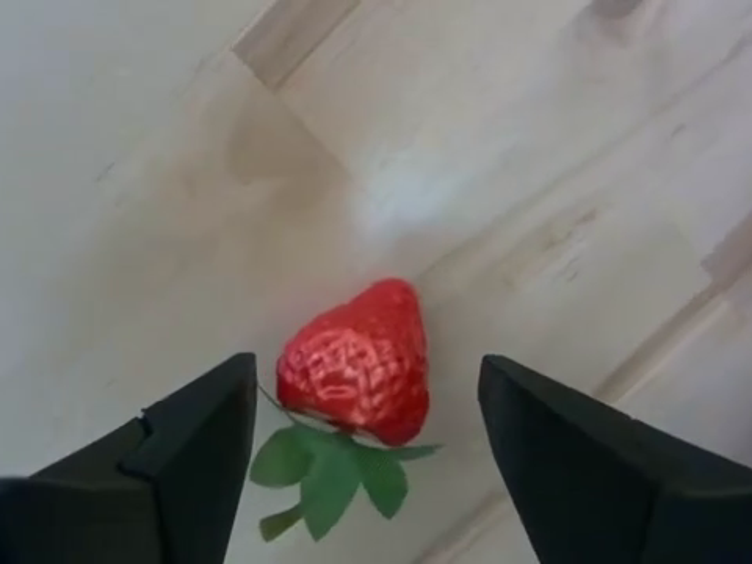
How much must you move, and which ways, to put your fingers on the red toy strawberry at (356, 364) (centimetres)? A rough figure will do. Left 0 cm, up 1 cm, back 1 cm
